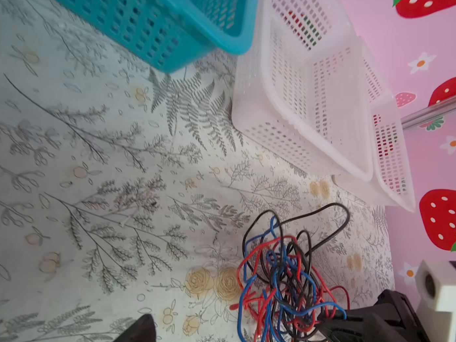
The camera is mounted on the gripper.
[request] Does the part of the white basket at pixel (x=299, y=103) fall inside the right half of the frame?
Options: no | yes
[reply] yes
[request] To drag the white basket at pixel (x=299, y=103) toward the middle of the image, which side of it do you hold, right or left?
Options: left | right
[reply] left
